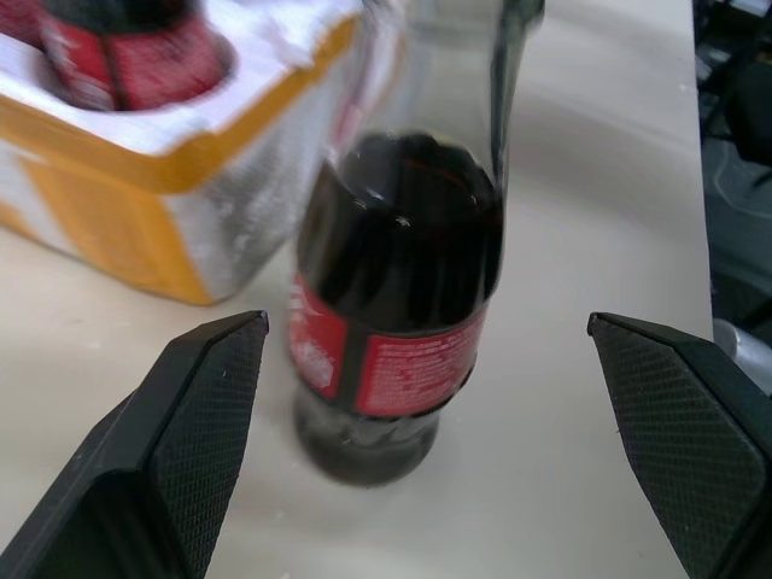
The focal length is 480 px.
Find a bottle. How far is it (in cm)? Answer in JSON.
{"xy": [401, 241], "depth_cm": 10.0}
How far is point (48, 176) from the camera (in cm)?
15.9
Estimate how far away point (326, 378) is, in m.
0.131
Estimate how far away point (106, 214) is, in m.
0.166
